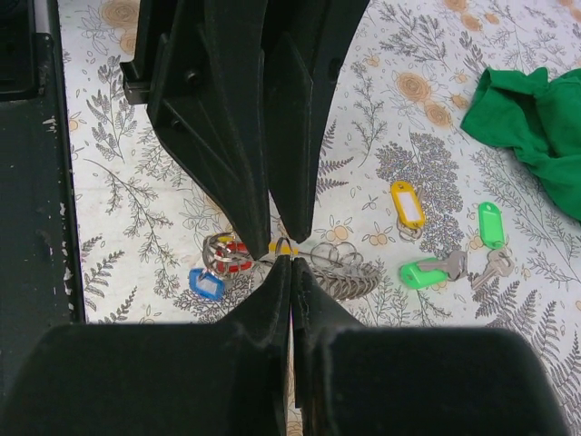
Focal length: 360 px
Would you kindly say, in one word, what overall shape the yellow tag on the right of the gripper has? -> Rectangular
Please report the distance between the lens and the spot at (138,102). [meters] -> 0.160 meters
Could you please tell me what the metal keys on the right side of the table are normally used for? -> Keys are normally used for opening and closing locks.
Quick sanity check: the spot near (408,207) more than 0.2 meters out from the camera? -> yes
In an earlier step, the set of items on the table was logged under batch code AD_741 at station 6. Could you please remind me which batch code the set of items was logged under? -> Batch code AD_741
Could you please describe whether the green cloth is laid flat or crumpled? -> The green cloth is crumpled.
